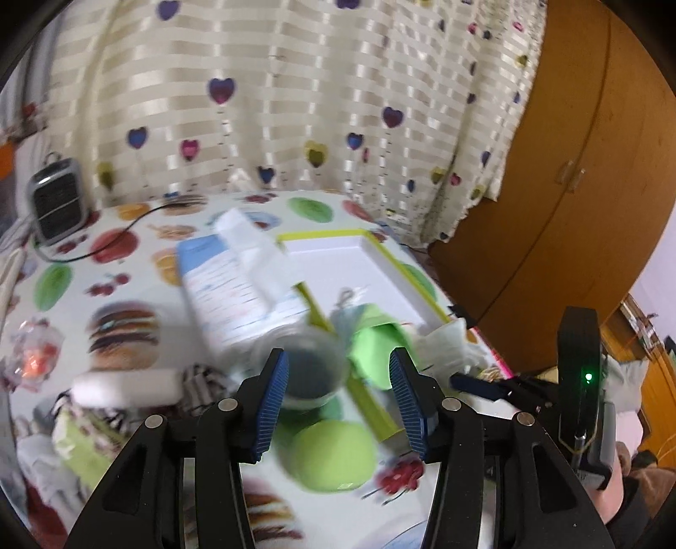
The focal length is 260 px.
- Need to know the nearer one: the spot at pixel (x=420, y=156) or the spot at pixel (x=411, y=307).
- The spot at pixel (x=411, y=307).
- Distance, the spot at pixel (x=220, y=388) to the spot at pixel (x=420, y=156)? Answer in meters.
- 0.830 m.
- I want to know how far the spot at pixel (x=220, y=388) is from the camera. Answer in meters.
- 0.182 m.
- In three-dimensional space, how far apart are the spot at pixel (x=369, y=494) and the spot at pixel (x=379, y=120)? Answer in meters.
- 0.778 m.
- What's the distance from my viewpoint to the spot at pixel (x=222, y=79)? Answer in meters.
- 0.372 m.
- Tell me how far into the scene the spot at pixel (x=379, y=120) sits, measured from the camera. Answer in meters.
- 0.609 m.
- How far does the spot at pixel (x=369, y=494) lie from the point of view of this shot? Answer in meters.
- 0.166 m.
- Roughly how far is the spot at pixel (x=222, y=79) from the spot at pixel (x=494, y=252) in the actual scene? Answer in meters.
- 1.038 m.
